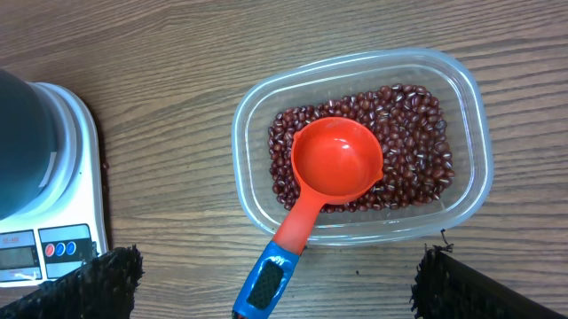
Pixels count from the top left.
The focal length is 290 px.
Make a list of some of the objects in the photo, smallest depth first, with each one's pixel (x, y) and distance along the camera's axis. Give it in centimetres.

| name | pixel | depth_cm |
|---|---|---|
| clear plastic container | [447, 79] | 17.7 |
| red scoop | [335, 160] | 21.4 |
| white digital kitchen scale | [62, 229] | 29.9 |

